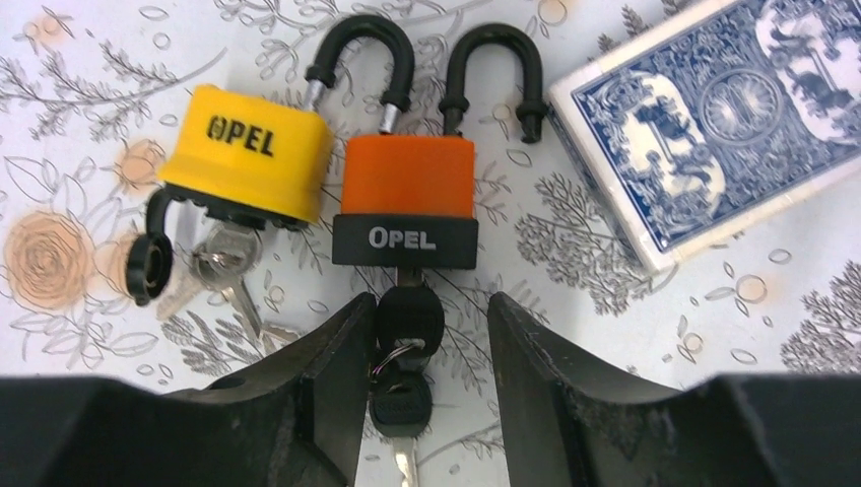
The orange padlock seen at x=408, y=193 is located 4 cm from the end effector's fingertips.
Along the tool axis, the black-sleeved shackle seen at x=493, y=31 sits beyond the tool tip by 7 cm.
The fingertips would draw even with the yellow padlock seen at x=245, y=153 after a forward move of 3 cm.
Between the card deck seen at x=711, y=112 and the black-headed key seen at x=410, y=317, the end-of-arm tool is nearest to the black-headed key.
In the left-right direction, the black-sleeved shackle seen at x=493, y=31 is displaced from the claw by 2 cm to the right.
The side-to-side move that centers the gripper on the yellow padlock seen at x=245, y=153 is 6 cm to the left.
